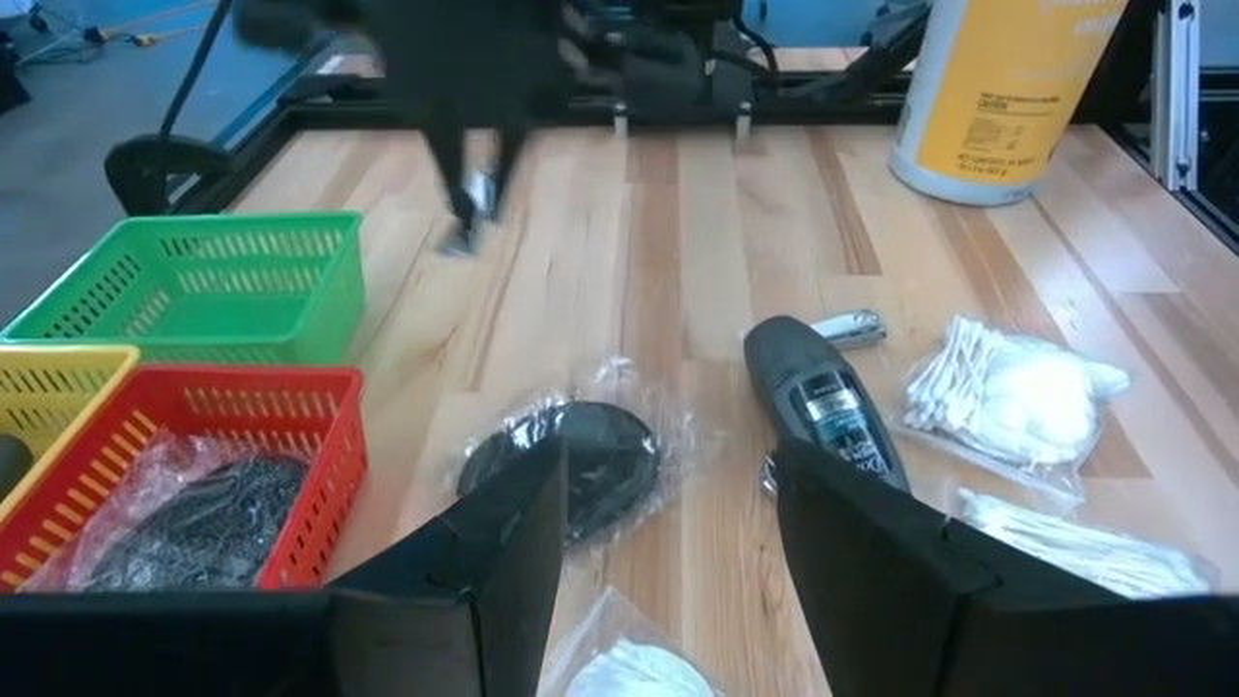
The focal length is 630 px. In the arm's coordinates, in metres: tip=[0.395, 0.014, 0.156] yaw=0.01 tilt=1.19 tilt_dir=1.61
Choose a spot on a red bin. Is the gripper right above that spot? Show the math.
Red bin: at (194, 483)
Where the gripper would land: below the picture
Offset right in the picture: about -0.210 m
Offset up in the picture: about 0.097 m
Picture right, in the arm's axes = (cos(yaw), sin(yaw)) = (cos(0.01), sin(0.01)) = (1.000, 0.010)
Picture up, in the arm's axes = (-sin(yaw), cos(yaw)) = (-0.010, 1.000)
Move = offset right * picture right + offset up * picture up = -0.210 * (1.000, 0.010) + 0.097 * (-0.010, 1.000) = (-0.211, 0.095) m
Target = tip + move = (0.395, 0.014) + (-0.211, 0.095) = (0.184, 0.109) m
Distance to move = sqrt((-0.211)^2 + 0.095^2) = 0.231 m
Lined up (within 0.02 m)? 0.231 >= 0.02, so no
